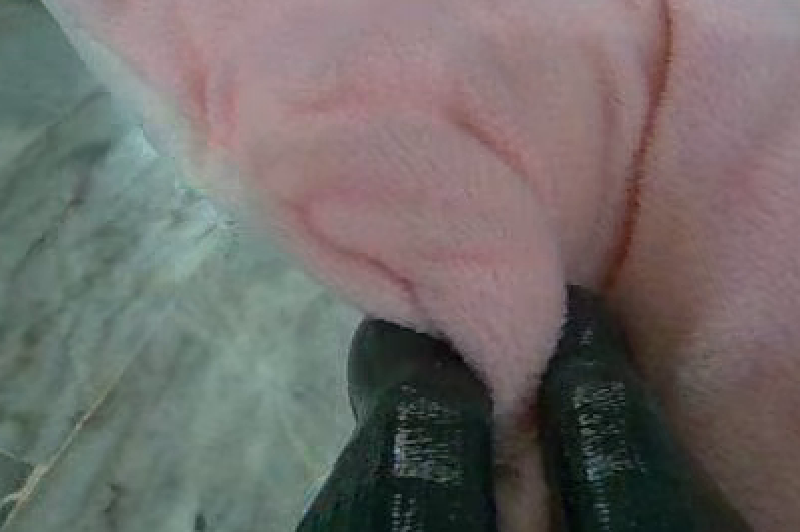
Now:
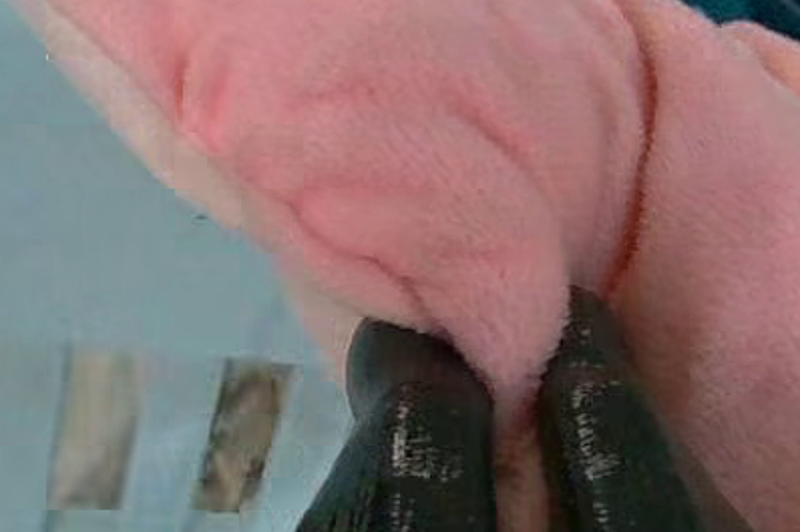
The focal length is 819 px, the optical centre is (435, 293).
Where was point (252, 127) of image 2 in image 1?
moved
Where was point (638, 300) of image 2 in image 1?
moved
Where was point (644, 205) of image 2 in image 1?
moved
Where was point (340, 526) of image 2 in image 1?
on the gripper
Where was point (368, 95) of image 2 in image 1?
moved
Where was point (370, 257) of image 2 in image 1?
moved
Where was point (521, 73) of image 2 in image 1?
moved
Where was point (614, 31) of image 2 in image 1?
moved
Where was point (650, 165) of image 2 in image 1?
moved
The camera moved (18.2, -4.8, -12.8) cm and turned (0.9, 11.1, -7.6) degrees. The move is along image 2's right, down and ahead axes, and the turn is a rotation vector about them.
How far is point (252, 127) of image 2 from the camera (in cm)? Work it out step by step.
Match in image 1: it moved, so can't triangulate
Depth by eye ≈ 8.9 cm
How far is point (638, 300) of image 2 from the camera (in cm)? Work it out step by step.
Match in image 1: it moved, so can't triangulate
Depth by eye ≈ 9.8 cm
